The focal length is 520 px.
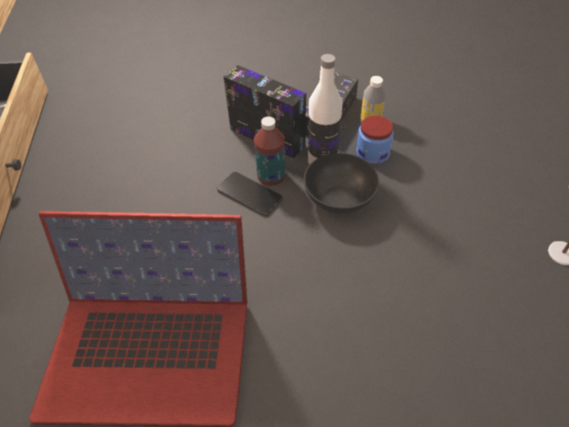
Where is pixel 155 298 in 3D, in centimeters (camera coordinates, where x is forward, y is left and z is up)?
(104.5, 25.6, -16.9)

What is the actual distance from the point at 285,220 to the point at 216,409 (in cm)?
44.9

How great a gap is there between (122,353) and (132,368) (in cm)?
3.8

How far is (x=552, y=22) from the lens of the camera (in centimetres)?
172.7

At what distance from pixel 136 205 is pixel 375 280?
0.581 meters

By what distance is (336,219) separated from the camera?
1.196 meters

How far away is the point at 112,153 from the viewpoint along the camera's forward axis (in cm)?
134.7

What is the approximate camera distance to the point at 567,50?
5.316ft

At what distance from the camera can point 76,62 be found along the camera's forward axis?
1603 millimetres

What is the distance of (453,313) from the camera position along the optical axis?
103.4 cm

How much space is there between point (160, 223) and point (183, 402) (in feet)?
1.049

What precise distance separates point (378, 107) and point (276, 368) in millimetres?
724

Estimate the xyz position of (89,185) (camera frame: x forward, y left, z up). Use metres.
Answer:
(1.277, 0.470, 0.066)

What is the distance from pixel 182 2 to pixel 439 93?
95.5 centimetres

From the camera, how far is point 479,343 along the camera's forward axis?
990mm

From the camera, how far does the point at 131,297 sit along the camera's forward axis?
1047 mm

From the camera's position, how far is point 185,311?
104.0cm

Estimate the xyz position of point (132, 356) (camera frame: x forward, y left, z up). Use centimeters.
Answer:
(98.2, 28.2, -26.6)
